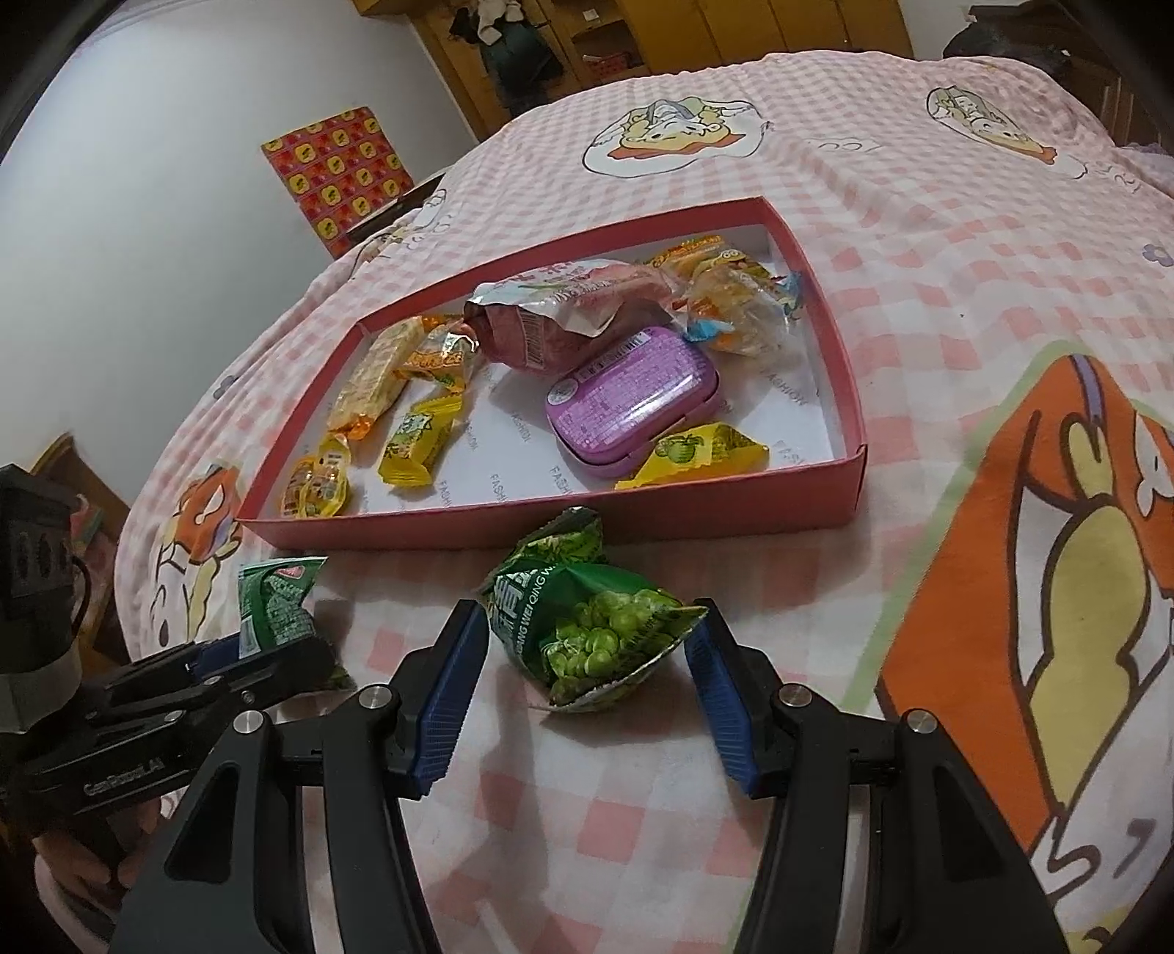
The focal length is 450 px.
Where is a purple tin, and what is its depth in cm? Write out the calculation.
Pixel: (654, 385)
Opposite edges: (563, 448), (706, 356)
Size in the image = sqrt((706 - 563)^2 + (448 - 356)^2) = 170 px
Physical size ≈ 5.9 cm
Distance from the camera = focal length * physical size / size in the image = 450 * 5.9 / 170 = 15.6 cm
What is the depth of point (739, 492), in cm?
10.4
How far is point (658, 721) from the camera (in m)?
0.108
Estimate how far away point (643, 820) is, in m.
0.094
